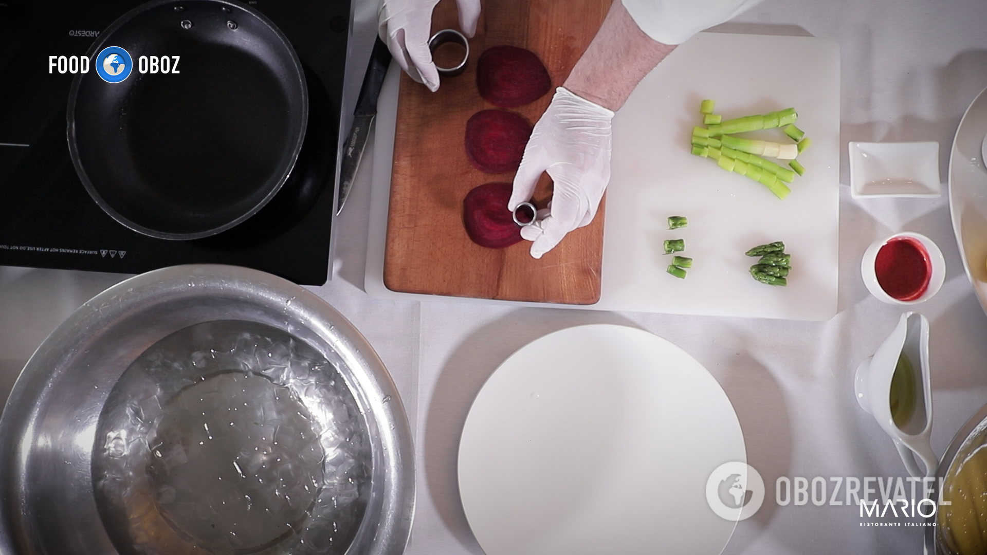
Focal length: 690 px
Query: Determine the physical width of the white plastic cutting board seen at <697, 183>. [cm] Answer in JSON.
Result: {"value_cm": 30.3}
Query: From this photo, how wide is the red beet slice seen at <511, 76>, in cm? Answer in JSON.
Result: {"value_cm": 8.3}
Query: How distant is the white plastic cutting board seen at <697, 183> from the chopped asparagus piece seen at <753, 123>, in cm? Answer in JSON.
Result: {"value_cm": 9.0}
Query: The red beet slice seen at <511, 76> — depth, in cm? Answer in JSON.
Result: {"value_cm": 76.1}
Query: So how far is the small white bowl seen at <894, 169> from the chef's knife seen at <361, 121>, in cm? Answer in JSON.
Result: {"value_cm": 60.9}
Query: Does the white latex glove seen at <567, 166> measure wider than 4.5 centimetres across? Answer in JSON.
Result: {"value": true}
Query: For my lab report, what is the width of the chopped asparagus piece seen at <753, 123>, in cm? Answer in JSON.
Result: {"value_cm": 1.7}
